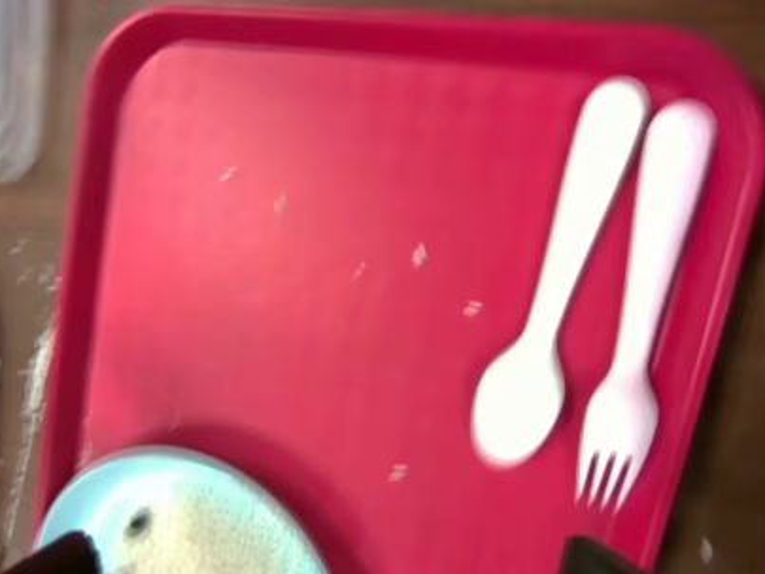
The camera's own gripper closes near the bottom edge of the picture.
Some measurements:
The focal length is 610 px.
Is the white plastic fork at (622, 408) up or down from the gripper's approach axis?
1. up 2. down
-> 2.
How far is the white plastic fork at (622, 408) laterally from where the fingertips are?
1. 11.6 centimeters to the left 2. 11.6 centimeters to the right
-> 2.
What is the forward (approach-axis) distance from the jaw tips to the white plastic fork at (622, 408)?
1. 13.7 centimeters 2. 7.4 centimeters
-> 1.
